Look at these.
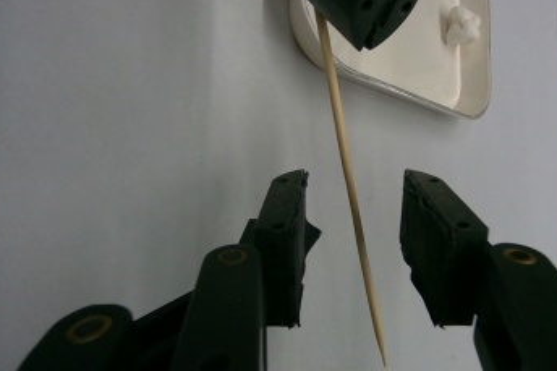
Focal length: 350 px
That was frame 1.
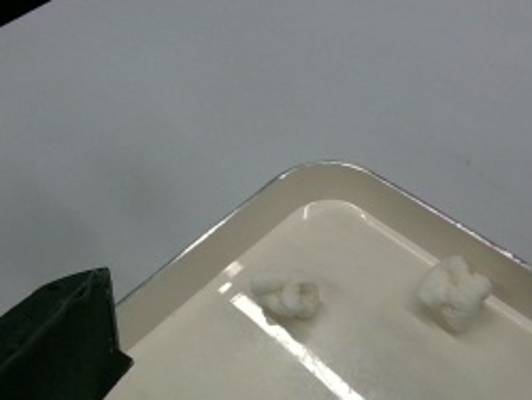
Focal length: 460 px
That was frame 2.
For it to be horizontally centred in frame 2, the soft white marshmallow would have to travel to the left.
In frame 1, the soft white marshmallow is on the right.
